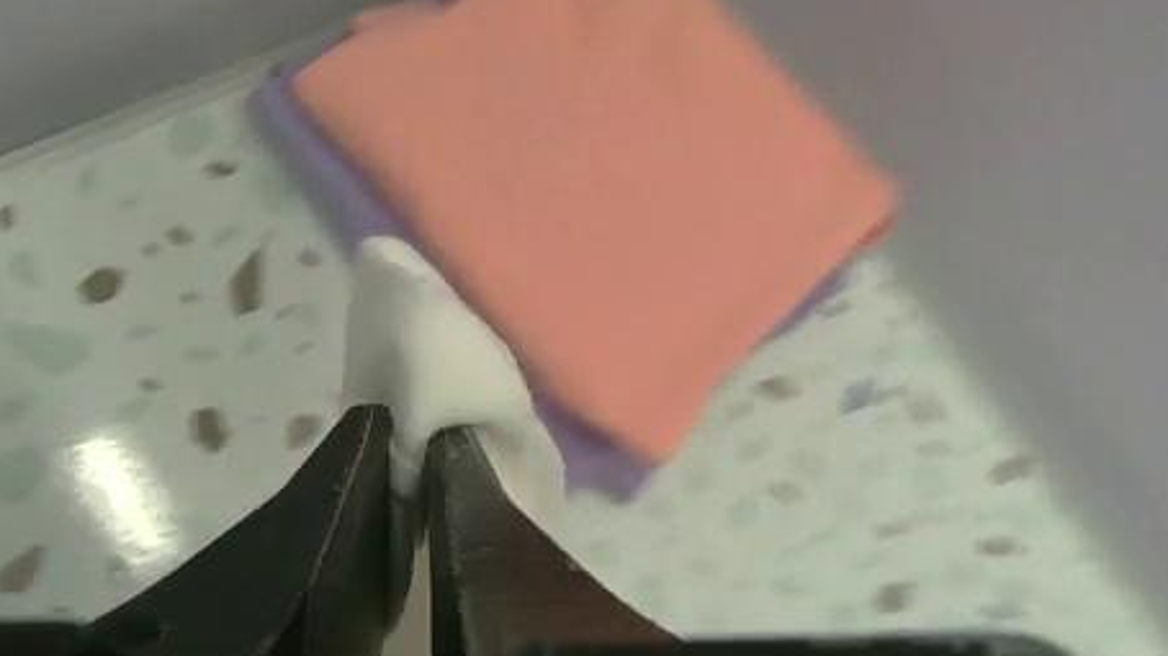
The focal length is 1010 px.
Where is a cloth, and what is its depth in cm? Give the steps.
Position in the image: (590, 145)
Edge pixels: (453, 0), (762, 338)
Size in pixels = √((762 − 453)² + (338 − 0)²) = 458 px
Actual size ≈ 21.7 cm
Depth = focal length × actual size ÷ size in pixels = 1010 × 21.7 ÷ 458 = 47.9 cm
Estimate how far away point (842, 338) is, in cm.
56.0
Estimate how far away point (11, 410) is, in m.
0.393
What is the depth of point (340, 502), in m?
0.105
